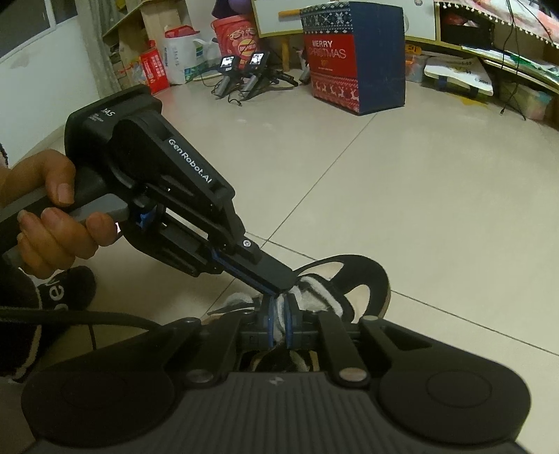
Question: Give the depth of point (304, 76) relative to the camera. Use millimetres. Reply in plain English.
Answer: In this image, the depth of point (304, 76) is roughly 837 mm.

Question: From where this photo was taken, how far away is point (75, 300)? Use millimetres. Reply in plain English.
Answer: In camera coordinates, point (75, 300) has a depth of 301 mm.

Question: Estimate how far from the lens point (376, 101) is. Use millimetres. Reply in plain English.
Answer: Looking through the camera, point (376, 101) is about 582 mm away.

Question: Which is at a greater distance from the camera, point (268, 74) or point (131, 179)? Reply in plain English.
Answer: Measured from the camera, the farther of point (268, 74) and point (131, 179) is point (268, 74).

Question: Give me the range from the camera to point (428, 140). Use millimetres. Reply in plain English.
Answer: Measured from the camera, point (428, 140) is 477 mm away.

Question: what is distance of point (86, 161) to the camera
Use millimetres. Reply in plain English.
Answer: Seen from the camera, point (86, 161) lies at a depth of 144 mm.

